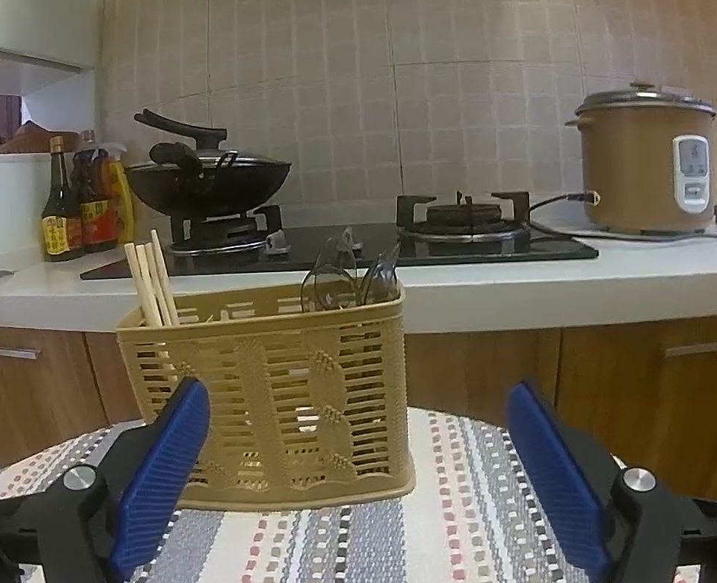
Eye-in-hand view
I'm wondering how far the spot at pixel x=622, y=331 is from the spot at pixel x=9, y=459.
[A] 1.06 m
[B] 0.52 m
A
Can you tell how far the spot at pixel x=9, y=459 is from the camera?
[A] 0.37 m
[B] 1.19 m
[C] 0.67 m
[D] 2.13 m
C
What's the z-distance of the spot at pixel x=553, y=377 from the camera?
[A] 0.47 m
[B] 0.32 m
A
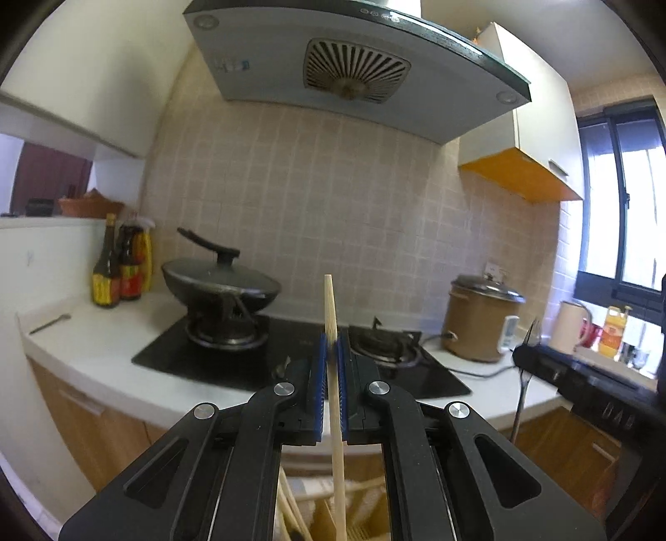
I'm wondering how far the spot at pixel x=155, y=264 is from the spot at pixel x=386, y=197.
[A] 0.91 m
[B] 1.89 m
A
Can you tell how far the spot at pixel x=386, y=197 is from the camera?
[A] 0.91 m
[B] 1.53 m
A
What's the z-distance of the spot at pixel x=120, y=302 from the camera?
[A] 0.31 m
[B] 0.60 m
B
